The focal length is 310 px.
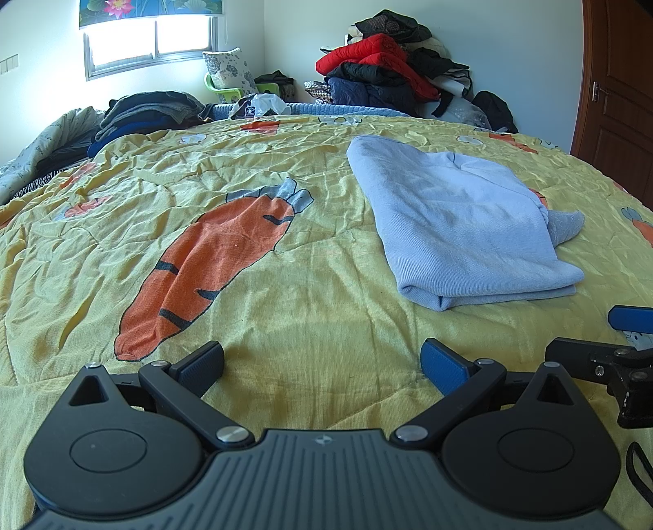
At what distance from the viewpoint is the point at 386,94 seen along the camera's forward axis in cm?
133.7

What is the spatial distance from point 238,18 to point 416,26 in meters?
1.64

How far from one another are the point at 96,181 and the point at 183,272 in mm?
357

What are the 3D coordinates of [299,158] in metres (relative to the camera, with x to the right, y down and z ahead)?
(-0.030, -0.146, 0.374)

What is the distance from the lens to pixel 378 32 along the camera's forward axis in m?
1.30

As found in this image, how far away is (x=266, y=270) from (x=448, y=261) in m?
0.11

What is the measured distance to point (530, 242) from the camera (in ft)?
0.62

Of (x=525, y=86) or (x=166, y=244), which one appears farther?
(x=525, y=86)

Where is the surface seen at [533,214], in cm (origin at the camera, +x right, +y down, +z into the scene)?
(16.7, -4.5, 19.8)

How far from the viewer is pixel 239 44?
2066 millimetres

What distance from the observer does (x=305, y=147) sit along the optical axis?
0.44m

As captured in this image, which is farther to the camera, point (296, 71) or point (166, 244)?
point (296, 71)

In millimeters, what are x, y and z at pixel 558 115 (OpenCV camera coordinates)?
(1566, -1039, 1376)

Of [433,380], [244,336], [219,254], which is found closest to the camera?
[433,380]

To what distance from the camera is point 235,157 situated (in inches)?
14.64

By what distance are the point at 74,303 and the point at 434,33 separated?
2370mm

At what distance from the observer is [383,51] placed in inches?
49.21

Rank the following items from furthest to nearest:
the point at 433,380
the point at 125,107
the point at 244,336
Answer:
the point at 125,107, the point at 244,336, the point at 433,380

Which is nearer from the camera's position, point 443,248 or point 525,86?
point 443,248

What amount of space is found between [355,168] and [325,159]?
0.341 feet

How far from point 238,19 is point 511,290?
2.96 meters

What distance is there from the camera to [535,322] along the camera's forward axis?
0.15 m

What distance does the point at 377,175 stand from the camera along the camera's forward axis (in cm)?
24.9
